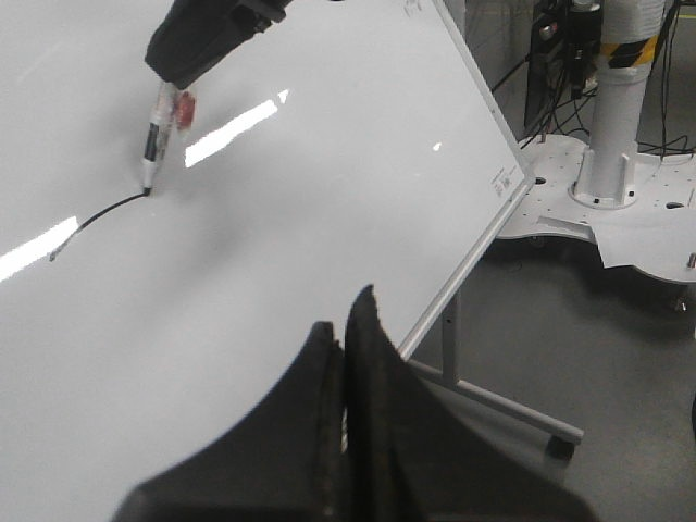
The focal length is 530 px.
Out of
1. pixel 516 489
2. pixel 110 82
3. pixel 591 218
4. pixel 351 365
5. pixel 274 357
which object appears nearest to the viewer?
pixel 516 489

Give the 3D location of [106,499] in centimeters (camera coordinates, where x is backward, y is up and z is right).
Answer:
(-35.6, -17.4, -16.1)

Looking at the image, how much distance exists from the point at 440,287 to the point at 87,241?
1.221ft

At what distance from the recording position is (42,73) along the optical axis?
0.385 meters

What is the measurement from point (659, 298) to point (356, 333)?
180.8cm

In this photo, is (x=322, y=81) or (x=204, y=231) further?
(x=322, y=81)

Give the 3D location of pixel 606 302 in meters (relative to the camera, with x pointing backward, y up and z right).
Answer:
(-1.648, -0.202, 0.789)

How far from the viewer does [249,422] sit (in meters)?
0.081

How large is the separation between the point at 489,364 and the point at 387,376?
4.885 ft

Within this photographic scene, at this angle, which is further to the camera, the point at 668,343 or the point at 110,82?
the point at 668,343

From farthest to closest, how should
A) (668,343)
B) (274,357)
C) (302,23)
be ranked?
1. (668,343)
2. (302,23)
3. (274,357)

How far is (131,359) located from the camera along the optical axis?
1.258 feet

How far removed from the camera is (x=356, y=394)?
4.07 inches

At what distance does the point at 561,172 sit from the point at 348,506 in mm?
2224

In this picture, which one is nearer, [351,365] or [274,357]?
[351,365]

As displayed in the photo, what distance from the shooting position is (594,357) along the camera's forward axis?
1.486 m

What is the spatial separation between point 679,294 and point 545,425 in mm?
734

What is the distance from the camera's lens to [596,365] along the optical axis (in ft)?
4.796

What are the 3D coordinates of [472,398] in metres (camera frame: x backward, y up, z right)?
(-1.322, -0.399, 0.305)

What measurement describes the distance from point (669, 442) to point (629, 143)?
1.031 meters

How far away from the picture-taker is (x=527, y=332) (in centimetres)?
158.4

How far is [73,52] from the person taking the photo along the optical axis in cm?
39.9

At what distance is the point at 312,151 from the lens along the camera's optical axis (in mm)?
516
